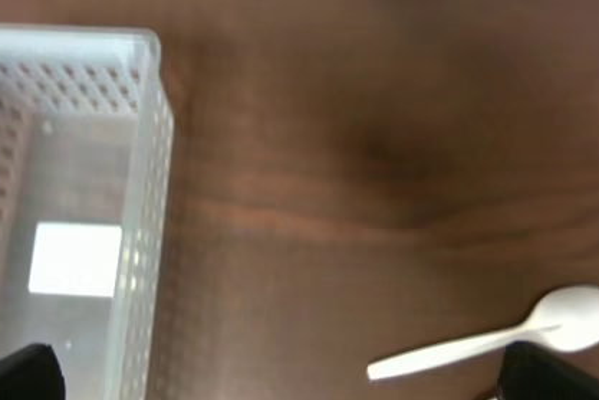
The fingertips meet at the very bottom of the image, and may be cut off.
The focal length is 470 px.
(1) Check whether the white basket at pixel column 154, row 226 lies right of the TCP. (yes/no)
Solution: no
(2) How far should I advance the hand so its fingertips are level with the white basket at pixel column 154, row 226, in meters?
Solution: That'd be 0.181 meters.
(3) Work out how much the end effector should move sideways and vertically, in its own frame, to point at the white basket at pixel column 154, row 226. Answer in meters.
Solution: Go 0.072 meters to the left and 0.056 meters down.
